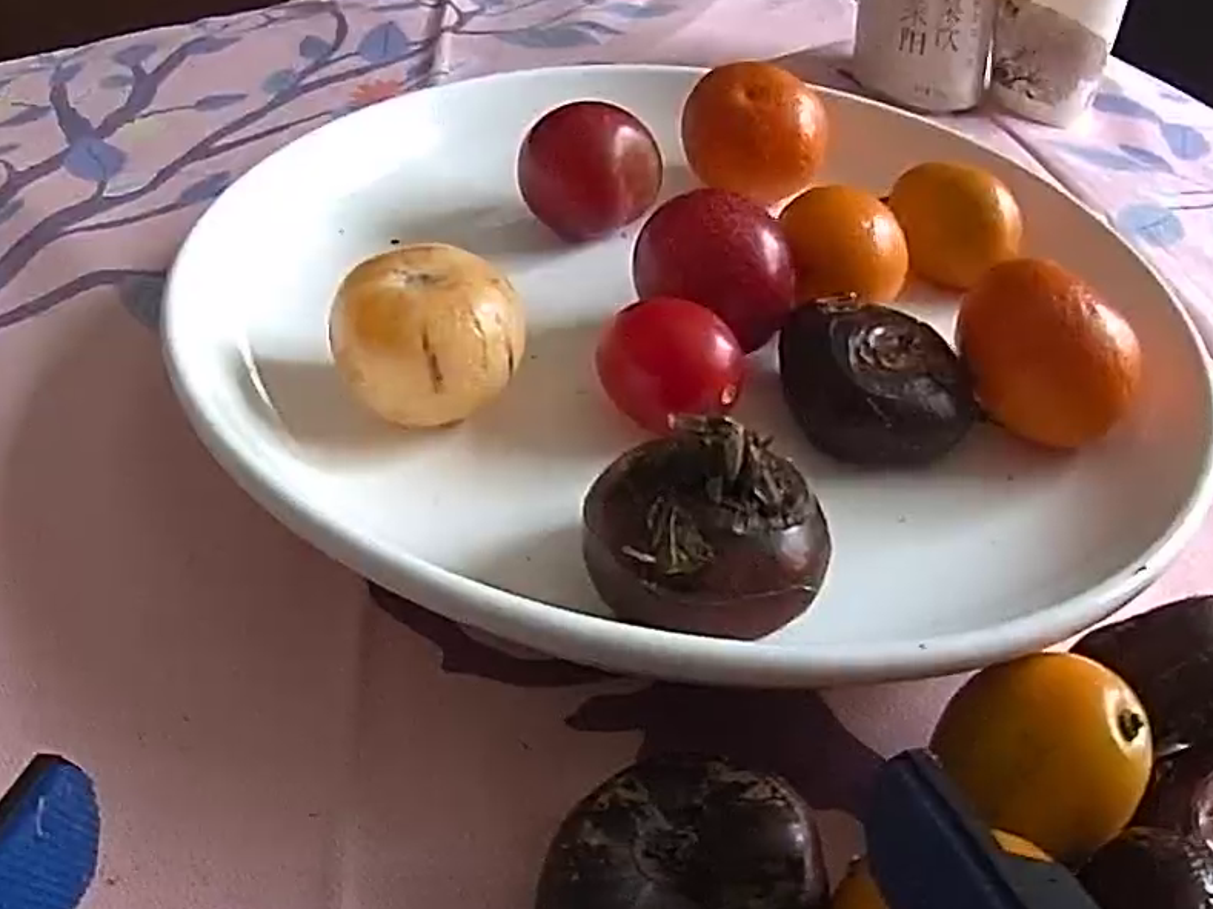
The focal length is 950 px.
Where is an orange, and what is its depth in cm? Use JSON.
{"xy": [1050, 362], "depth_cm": 17.1}
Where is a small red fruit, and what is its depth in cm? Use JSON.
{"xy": [718, 251], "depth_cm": 20.1}
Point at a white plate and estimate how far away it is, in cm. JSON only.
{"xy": [983, 556], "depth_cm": 17.2}
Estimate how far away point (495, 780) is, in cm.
15.3
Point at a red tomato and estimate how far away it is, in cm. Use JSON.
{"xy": [666, 362], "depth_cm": 18.7}
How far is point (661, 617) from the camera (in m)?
0.144
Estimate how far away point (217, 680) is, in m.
0.169
